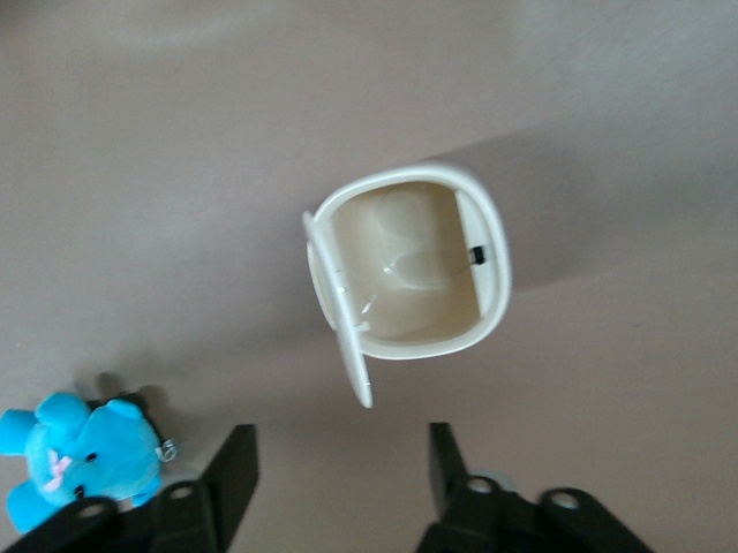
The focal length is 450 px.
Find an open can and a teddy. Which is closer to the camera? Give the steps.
Open can: pixel (409, 266), depth ≈ 39.2 cm
Teddy: pixel (81, 456), depth ≈ 45.4 cm
Depths: 39.2 < 45.4
Closer: open can
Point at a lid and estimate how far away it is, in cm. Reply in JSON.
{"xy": [337, 305], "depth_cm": 29.7}
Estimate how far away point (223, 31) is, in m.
0.395
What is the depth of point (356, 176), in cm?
41.1
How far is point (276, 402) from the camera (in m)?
0.512
